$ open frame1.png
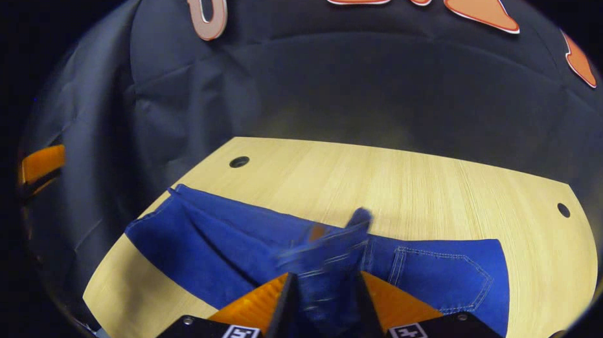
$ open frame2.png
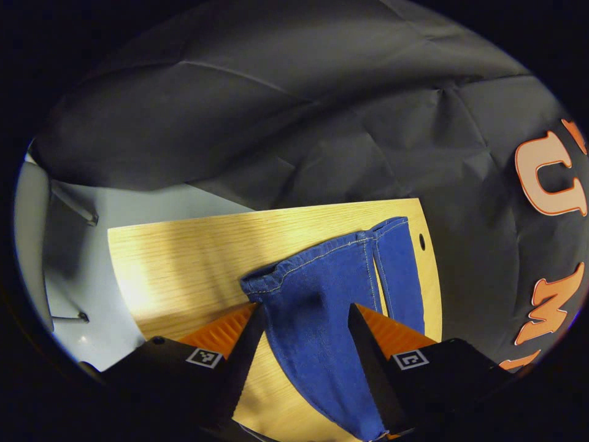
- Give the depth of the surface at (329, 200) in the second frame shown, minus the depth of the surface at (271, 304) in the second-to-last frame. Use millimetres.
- 763 mm
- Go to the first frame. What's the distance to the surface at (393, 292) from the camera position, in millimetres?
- 86 mm
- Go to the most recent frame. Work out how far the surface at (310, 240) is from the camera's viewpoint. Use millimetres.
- 221 mm
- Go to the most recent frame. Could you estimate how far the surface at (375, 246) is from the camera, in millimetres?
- 301 mm
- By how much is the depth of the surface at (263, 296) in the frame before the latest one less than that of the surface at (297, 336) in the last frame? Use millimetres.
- 69 mm
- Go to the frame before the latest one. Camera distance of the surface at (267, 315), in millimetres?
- 72 mm
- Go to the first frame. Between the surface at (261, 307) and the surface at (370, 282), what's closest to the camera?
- The surface at (261, 307)
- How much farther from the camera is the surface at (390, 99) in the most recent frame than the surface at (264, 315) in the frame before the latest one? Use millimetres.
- 401 mm
